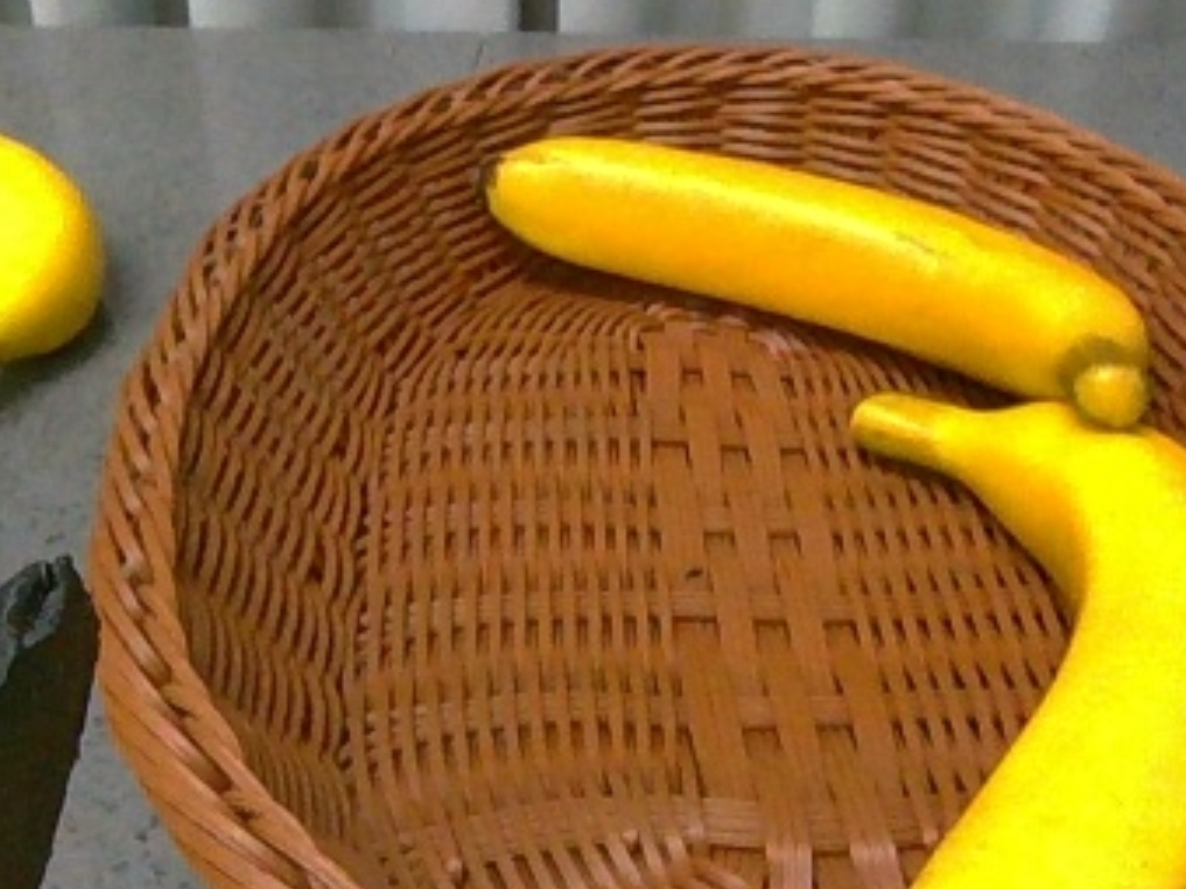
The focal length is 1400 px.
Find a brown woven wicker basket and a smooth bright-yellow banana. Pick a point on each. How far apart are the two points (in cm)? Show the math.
Brown woven wicker basket: pixel (561, 694), depth ≈ 28.5 cm
Smooth bright-yellow banana: pixel (928, 281), depth ≈ 35.8 cm
Gap across the image ≈ 12.9 cm
Depth gap = 35.8 - 28.5 = 7.3 cm
Straight-line distance = √(gap across the image² + depth gap²) = √(12.9² + 7.3²) = 14.8 cm
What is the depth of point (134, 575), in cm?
23.3
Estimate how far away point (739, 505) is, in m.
0.337
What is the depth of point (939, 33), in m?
0.673
